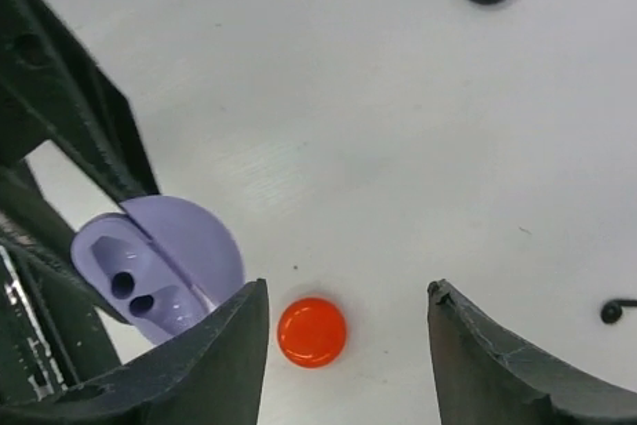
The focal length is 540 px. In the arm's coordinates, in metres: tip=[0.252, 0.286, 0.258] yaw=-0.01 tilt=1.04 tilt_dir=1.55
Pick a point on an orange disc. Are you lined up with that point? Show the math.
Orange disc: at (310, 333)
Spot straight below the gripper: (340, 305)
Error right in the image ≈ -0.020 m
Error up in the image ≈ -0.019 m
Image right, in the arm's axes = (cos(yaw), sin(yaw)) = (cos(-0.01), sin(-0.01)) = (1.000, -0.010)
Image up, in the arm's axes = (-sin(yaw), cos(yaw)) = (0.010, 1.000)
Move = error right × image right + error up × image up = -0.020 × (1.000, -0.010) + (-0.019) × (0.010, 1.000) = (-0.020, -0.019) m
New position = tip + move = (0.252, 0.286) + (-0.020, -0.019) = (0.232, 0.267) m
Distance to move = √((-0.020)² + (-0.019)²) = 0.028 m
Lined up (within 0.02 m)? 0.028 ≥ 0.02, so no
